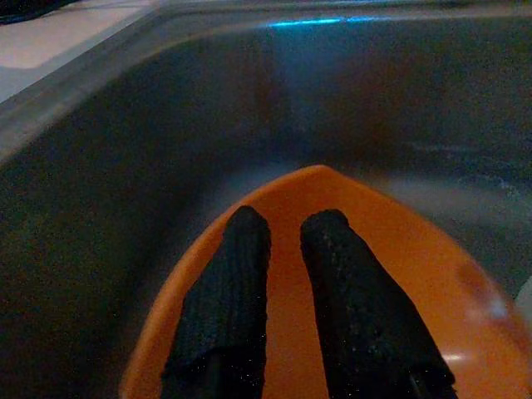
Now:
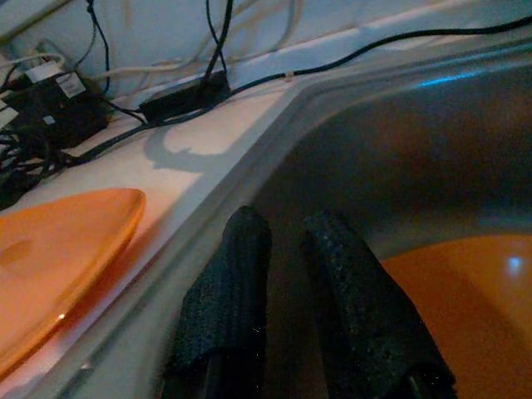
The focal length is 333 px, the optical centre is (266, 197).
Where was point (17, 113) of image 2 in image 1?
out of view
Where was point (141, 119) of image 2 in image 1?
out of view
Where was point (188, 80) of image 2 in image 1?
out of view
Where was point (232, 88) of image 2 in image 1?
out of view
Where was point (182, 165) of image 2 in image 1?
out of view
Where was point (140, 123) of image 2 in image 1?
out of view
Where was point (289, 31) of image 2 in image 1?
out of view
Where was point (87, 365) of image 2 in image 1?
out of view
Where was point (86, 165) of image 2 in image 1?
out of view
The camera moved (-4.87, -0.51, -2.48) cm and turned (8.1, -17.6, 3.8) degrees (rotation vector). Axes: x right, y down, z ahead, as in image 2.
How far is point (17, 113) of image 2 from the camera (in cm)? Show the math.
In image 1: out of view, so can't triangulate
Estimated depth ≈ 52.9 cm
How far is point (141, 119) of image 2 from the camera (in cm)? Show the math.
In image 1: out of view, so can't triangulate
Estimated depth ≈ 51.2 cm
